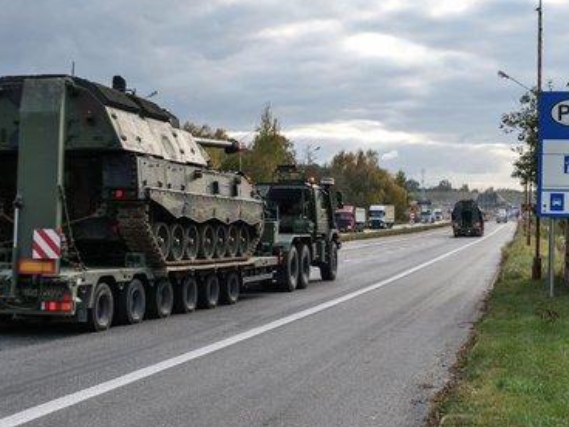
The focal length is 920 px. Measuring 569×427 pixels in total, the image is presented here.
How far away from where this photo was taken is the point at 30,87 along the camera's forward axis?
13.8 metres

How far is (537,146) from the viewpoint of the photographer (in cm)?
2197

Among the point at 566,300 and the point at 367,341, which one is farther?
the point at 566,300

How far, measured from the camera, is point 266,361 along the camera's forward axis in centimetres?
1104

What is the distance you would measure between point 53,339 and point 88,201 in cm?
307

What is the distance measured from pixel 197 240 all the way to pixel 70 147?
11.7ft

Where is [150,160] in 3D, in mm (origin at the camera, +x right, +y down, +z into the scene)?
(-2207, -879, 15209)

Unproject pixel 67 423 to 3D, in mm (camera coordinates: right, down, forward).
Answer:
(-1764, 1701, 7483)

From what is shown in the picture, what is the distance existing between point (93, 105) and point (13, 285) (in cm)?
320

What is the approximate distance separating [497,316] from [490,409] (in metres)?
8.40

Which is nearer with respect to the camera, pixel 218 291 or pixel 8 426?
pixel 8 426

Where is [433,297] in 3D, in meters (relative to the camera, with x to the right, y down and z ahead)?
(3.41, 1.93, 21.00)

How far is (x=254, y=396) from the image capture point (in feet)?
28.9

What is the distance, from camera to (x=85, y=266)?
14.5 metres

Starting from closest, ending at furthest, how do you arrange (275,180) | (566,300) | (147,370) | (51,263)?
(147,370) → (51,263) → (566,300) → (275,180)

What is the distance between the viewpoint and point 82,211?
15.2m

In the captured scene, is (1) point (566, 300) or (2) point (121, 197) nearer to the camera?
(2) point (121, 197)

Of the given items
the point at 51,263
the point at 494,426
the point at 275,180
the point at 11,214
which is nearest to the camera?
the point at 494,426

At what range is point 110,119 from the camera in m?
14.4

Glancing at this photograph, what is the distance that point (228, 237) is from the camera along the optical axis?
18.9 meters

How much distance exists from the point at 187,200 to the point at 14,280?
4176 millimetres

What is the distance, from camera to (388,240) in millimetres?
66809

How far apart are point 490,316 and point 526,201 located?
1298 inches
